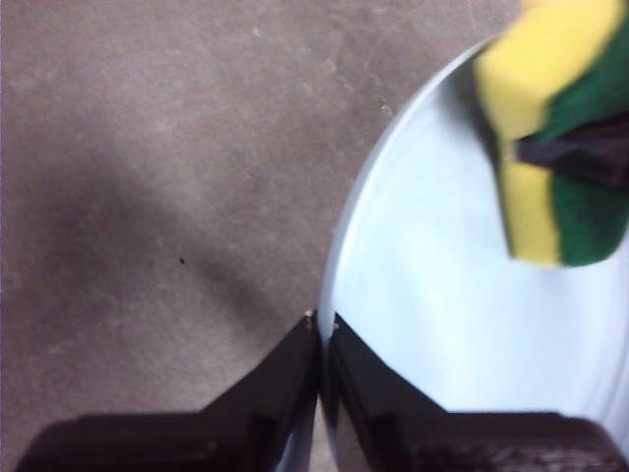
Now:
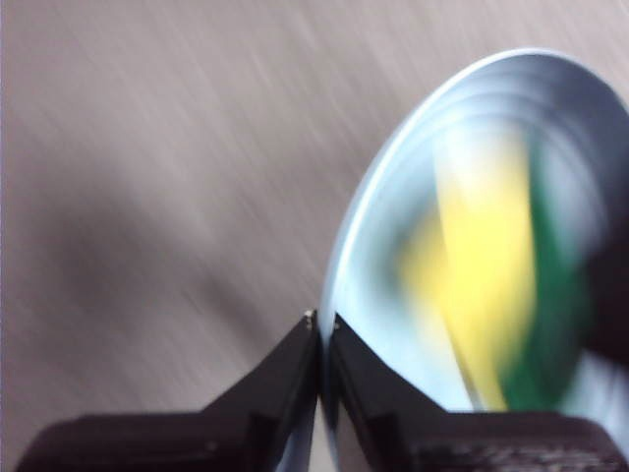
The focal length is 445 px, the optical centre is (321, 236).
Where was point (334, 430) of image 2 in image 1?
on the gripper
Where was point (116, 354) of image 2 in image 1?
[116, 324]
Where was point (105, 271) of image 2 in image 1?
[102, 241]
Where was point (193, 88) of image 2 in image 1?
[185, 52]
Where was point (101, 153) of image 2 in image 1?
[93, 121]
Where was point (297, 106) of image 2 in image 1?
[293, 71]
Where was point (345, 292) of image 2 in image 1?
moved
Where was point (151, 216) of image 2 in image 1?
[147, 185]
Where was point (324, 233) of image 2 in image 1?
[324, 201]
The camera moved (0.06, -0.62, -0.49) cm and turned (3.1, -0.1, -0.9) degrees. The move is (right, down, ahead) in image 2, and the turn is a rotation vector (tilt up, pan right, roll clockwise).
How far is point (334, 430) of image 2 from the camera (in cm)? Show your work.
Match in image 1: it moves with the camera, so can't triangulate
Depth by eye ≈ 10.8 cm
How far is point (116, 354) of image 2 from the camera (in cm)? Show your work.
Match in image 1: (116, 324)
Lens distortion: small
Without the rotation = (116, 324) rotated by (-3.1, 0.1, 0.9) degrees = (113, 346)
Disparity in y = 346 - 354 = -8 px, too small to triangulate
Depth by eye ≈ 28.1 cm
